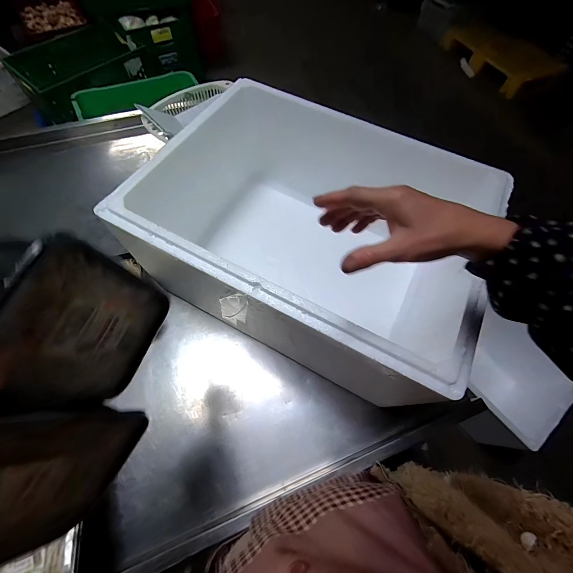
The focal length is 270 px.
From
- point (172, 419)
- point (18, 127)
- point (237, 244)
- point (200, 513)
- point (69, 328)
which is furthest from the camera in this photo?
point (18, 127)

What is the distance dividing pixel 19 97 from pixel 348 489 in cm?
283.0

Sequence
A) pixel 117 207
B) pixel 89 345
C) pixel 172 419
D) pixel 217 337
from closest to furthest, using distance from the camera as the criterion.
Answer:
pixel 89 345, pixel 117 207, pixel 172 419, pixel 217 337

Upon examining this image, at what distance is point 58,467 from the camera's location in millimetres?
211

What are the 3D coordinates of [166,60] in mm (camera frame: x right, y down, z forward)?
(-697, -1312, 1591)

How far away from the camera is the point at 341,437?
1.709ft

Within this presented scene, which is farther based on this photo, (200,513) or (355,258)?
(200,513)

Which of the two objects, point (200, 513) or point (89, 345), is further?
point (200, 513)

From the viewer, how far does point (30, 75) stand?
1.40m

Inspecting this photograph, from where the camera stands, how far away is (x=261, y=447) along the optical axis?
0.51 meters

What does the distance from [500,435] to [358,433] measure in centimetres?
94.9

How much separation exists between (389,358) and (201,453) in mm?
394

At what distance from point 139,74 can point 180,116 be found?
953mm

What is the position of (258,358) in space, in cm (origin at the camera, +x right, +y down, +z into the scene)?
(-5.9, 15.1, 57.4)

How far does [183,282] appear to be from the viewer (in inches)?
23.95

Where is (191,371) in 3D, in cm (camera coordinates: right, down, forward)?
(-19.5, 17.5, 56.5)

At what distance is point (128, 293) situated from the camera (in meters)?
0.26

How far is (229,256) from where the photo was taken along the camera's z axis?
2.311ft

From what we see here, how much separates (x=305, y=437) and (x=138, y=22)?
2.20 metres

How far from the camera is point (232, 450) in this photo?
50.7cm

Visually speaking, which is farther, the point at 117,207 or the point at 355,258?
the point at 117,207

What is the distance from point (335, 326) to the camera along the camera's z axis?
0.35 meters

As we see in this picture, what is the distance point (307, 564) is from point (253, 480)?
1.079 feet
